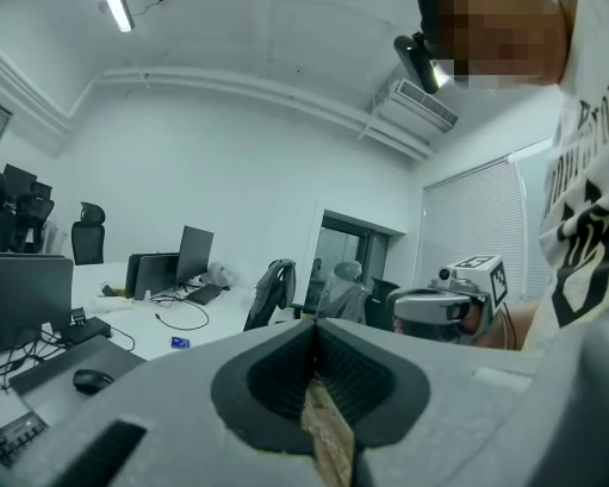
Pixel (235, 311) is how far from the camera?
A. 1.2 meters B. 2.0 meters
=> A. 1.2 meters
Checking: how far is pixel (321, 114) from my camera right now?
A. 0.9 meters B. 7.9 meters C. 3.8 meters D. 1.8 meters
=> D. 1.8 meters
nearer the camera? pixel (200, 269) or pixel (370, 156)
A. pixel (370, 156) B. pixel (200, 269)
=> B. pixel (200, 269)
